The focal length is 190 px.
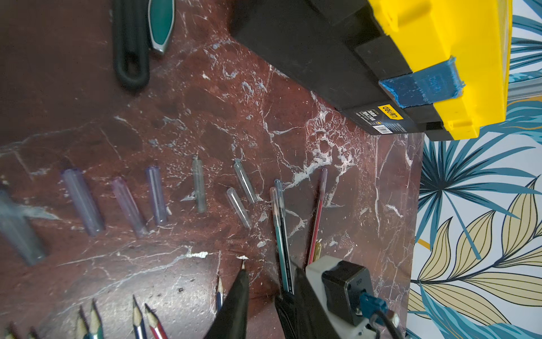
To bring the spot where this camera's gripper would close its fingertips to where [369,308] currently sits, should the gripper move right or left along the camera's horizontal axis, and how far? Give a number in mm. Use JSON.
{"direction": "right", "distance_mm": 71}

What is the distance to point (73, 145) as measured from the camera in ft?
0.441

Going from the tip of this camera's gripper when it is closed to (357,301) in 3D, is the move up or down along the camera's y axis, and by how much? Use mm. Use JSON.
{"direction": "down", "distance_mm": 43}

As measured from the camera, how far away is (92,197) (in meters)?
0.141

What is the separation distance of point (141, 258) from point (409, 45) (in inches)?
10.63

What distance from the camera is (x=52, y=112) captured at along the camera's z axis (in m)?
0.128

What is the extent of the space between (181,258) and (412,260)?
0.772m

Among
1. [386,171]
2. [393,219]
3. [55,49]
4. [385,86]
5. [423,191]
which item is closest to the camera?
[55,49]

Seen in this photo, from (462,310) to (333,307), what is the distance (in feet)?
2.276

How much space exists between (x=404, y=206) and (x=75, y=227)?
2.175ft

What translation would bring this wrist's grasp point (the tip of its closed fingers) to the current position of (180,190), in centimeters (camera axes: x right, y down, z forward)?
(-8.5, -3.2, 8.4)

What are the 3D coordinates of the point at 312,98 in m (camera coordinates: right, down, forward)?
(0.064, -0.099, 0.288)

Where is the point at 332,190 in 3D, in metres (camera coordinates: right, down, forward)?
(0.106, 0.035, 0.326)

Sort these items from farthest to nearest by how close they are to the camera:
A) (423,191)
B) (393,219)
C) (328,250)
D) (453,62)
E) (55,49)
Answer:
(423,191) > (393,219) > (328,250) > (453,62) > (55,49)

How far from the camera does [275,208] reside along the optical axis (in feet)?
0.794

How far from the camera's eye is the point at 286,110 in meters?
0.256

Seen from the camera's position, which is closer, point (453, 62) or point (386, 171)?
point (453, 62)

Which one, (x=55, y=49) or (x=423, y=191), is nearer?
(x=55, y=49)

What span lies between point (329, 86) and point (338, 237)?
0.241 meters

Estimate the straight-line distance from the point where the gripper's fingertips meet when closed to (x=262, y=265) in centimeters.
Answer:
15.9

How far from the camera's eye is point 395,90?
203mm

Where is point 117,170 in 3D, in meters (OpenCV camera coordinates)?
(-0.121, 0.001, 0.150)

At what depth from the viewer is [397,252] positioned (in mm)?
520

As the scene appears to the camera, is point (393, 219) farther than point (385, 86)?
Yes

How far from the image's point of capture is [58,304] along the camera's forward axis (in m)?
0.133

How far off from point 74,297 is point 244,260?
14.2 cm

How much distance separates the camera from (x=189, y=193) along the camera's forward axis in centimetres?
18.4
